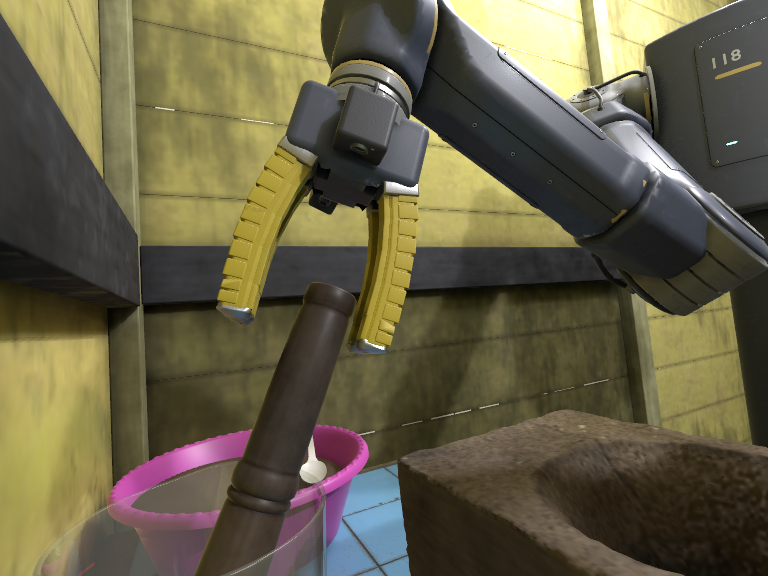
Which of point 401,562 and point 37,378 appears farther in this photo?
point 401,562

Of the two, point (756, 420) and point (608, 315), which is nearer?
point (756, 420)

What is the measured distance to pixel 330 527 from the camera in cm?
39.4

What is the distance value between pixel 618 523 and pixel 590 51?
1.290m

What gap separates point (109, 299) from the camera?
0.423m

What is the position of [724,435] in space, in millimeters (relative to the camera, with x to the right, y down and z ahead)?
(1089, 472, 1252)

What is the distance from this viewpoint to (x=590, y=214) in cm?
31.6

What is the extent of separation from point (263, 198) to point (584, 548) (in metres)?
0.244

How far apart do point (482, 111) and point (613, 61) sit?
3.799 feet

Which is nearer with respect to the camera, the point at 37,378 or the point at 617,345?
the point at 37,378

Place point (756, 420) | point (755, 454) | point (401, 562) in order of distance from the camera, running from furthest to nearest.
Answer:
1. point (756, 420)
2. point (401, 562)
3. point (755, 454)

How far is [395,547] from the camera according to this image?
0.394 m

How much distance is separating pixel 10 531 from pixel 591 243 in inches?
18.33

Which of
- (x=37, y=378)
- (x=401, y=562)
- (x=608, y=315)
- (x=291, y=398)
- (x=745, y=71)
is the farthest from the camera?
(x=608, y=315)

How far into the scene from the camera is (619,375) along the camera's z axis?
1.065 metres

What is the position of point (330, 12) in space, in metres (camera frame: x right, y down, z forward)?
(-0.040, -0.207, 0.293)

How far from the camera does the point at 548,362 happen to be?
958mm

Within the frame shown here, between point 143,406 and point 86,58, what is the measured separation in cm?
46.5

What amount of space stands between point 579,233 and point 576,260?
0.739m

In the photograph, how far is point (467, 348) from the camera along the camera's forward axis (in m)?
0.859

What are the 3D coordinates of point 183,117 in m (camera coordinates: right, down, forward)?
(-0.337, -0.287, 0.658)

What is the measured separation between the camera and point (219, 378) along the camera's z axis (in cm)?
64.1

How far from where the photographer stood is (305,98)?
24.6cm
